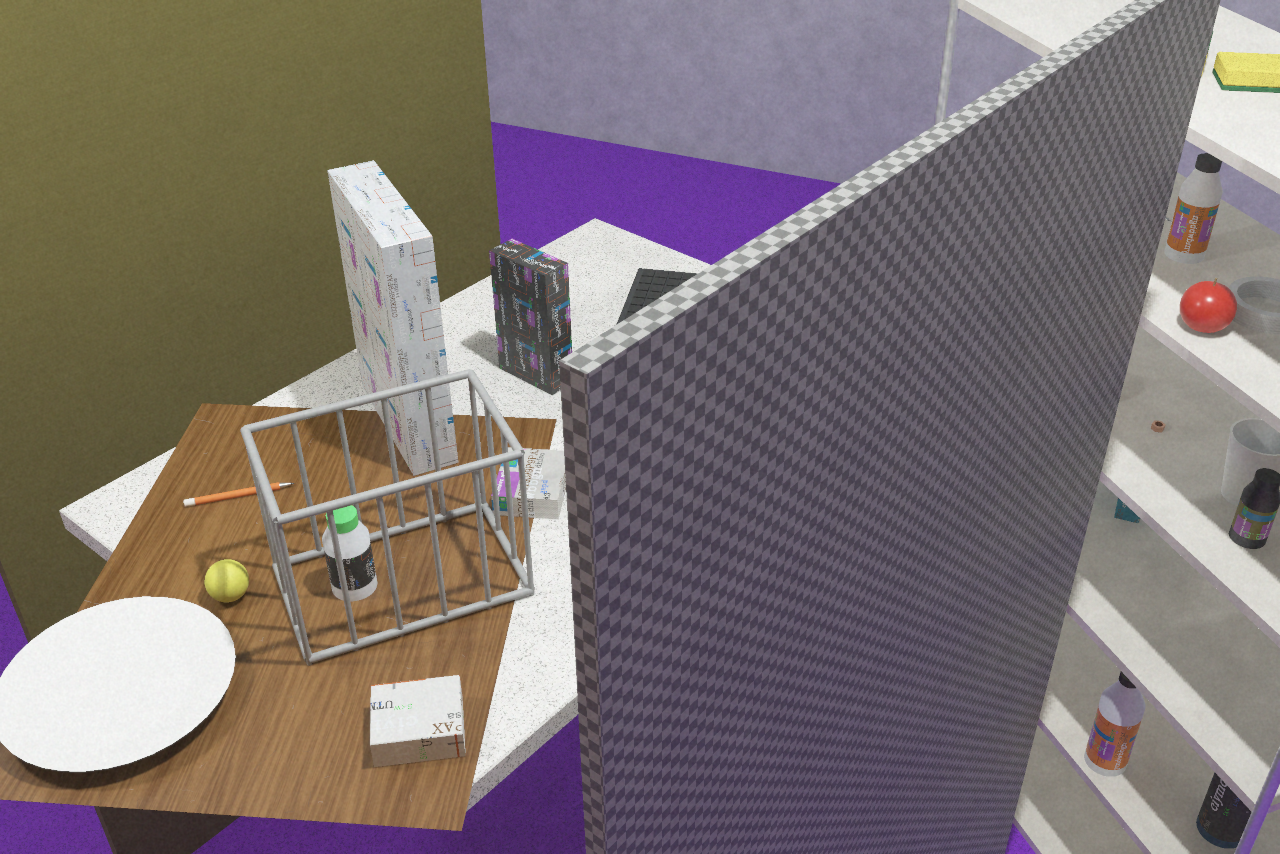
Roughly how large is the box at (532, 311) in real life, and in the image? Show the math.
Actual size ~ 17.9 cm
Edge pixels: (527, 245), (539, 388)
Size in the image = sqrt((539 - 527)**2 + (388 - 245)**2) = 144 px
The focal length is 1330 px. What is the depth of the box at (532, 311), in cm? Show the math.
Depth = focal length * actual size / size in the image = 1330 * 17.9 / 144 = 165.3 cm
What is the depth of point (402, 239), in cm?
134.2
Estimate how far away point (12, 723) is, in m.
1.198
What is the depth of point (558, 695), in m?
1.241
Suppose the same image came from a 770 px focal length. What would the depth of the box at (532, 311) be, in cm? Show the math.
Depth = focal length * actual size / size in the image = 770 * 17.9 / 144 = 95.7 cm
